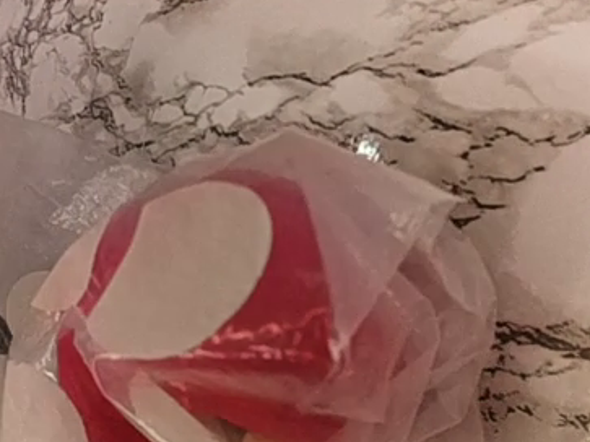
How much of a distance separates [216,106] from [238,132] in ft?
0.06

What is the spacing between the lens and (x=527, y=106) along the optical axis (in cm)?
13.0

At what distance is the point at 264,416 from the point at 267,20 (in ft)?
0.52

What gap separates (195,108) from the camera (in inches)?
8.46

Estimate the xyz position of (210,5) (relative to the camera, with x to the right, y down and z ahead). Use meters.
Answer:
(-0.035, -0.092, 0.226)

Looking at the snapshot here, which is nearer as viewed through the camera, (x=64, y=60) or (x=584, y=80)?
(x=584, y=80)

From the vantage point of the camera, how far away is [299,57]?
185 mm

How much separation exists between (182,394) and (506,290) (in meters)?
0.08

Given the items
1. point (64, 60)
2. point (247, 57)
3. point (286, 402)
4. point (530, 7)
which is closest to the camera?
point (286, 402)

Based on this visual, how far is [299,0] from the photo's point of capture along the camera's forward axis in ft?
0.63

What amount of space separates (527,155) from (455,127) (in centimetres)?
2.2

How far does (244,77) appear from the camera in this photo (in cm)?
20.0

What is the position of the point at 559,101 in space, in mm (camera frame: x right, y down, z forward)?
(65, -29, 125)

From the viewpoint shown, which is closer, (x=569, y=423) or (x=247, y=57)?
(x=569, y=423)

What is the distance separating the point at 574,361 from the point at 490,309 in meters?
0.02

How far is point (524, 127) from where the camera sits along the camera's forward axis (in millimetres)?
130

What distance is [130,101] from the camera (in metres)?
0.25

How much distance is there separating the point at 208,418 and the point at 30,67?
351 mm

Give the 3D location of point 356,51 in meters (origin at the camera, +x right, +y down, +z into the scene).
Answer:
(0.020, -0.053, 0.170)

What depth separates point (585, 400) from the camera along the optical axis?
10.6 cm

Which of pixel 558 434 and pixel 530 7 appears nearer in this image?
pixel 558 434

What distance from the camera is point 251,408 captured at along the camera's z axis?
3.22 inches

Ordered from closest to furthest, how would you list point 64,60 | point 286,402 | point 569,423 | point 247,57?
point 286,402, point 569,423, point 247,57, point 64,60
